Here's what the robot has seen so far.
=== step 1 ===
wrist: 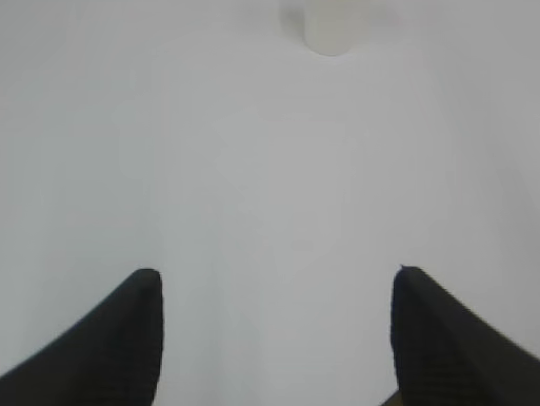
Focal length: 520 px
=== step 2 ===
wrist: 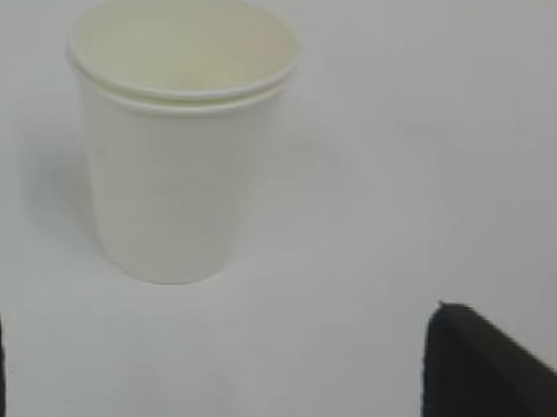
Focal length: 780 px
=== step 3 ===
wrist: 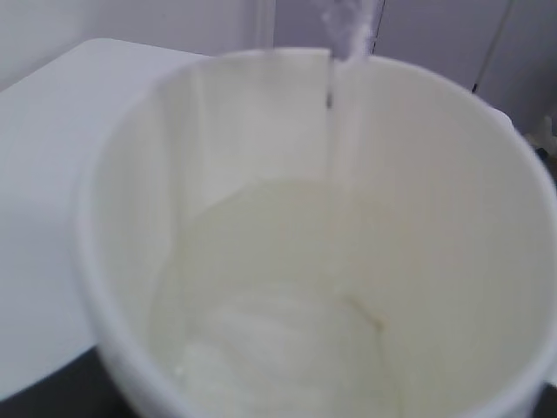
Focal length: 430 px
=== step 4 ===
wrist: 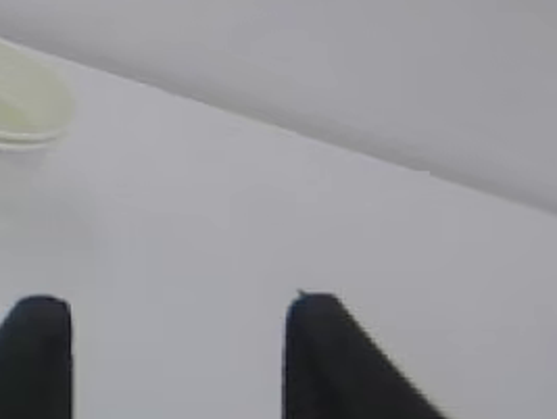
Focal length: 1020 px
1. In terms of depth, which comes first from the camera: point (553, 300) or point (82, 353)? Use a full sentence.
Between point (82, 353) and point (553, 300), the nearer to the camera turns out to be point (82, 353).
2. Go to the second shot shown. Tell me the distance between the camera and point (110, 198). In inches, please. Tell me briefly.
The camera sees point (110, 198) at a depth of 10.3 inches.
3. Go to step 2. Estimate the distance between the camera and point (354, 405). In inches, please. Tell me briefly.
Point (354, 405) lies at roughly 10.1 inches from the camera.
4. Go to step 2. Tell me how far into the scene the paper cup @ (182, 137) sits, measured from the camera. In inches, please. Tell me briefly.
The paper cup @ (182, 137) sits 9.1 inches from the camera.
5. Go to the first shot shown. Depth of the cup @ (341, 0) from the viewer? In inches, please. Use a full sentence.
In camera coordinates, the cup @ (341, 0) has a depth of 18.9 inches.
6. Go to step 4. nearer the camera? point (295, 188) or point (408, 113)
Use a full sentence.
Between point (295, 188) and point (408, 113), the one that comes first in depth is point (295, 188).
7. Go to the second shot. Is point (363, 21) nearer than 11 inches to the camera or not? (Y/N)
N
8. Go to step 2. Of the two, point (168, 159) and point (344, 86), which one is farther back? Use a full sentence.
Of point (168, 159) and point (344, 86), the one farther from the camera is point (344, 86).
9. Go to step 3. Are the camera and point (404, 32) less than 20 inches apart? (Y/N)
N
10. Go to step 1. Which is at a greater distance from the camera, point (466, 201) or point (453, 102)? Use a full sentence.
Checking point (466, 201) against point (453, 102), the farther from the camera turns out to be point (453, 102).
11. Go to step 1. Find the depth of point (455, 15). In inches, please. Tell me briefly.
The camera depth at point (455, 15) is 23.6 inches.
